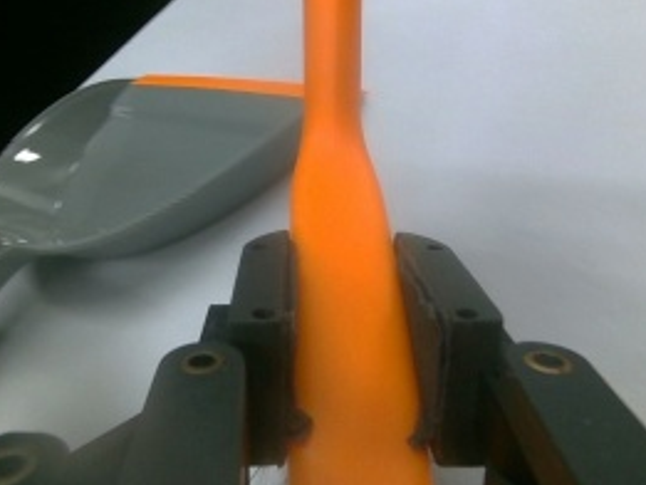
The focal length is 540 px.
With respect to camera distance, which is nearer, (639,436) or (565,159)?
(639,436)

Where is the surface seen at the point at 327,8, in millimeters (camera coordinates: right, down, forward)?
(1, -43, 100)

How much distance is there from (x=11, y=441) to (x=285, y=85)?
246mm

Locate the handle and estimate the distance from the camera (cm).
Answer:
[340, 258], 9.1 cm

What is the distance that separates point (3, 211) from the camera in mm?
245

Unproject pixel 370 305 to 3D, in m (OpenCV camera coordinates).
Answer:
(0.008, 0.010, 0.088)

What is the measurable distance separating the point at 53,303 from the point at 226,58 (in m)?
0.18

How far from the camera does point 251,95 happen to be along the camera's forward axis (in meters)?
0.28

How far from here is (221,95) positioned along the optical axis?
29.2 centimetres

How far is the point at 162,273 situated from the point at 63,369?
5.4cm

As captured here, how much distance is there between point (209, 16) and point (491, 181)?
280 mm

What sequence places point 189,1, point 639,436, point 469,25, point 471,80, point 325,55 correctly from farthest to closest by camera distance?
point 189,1
point 469,25
point 471,80
point 325,55
point 639,436

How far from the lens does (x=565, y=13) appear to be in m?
0.24

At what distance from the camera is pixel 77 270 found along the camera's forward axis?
24.4 cm

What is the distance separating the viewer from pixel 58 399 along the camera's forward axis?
19.8cm

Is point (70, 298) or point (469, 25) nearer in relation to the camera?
point (70, 298)

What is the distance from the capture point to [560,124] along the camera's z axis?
19.8cm

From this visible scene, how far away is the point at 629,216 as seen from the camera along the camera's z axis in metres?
0.16
